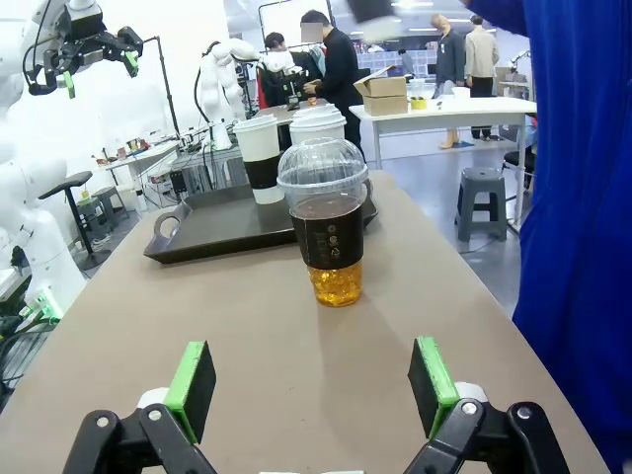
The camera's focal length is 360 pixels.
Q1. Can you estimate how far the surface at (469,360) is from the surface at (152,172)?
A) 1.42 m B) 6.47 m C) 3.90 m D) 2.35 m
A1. D

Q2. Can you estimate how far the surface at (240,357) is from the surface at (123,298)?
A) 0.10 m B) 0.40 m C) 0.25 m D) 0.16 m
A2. C

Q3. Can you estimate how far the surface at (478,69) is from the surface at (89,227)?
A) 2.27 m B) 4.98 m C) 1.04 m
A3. B

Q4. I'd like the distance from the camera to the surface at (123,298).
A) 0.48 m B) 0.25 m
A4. A

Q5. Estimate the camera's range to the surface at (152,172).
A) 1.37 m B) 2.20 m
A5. B

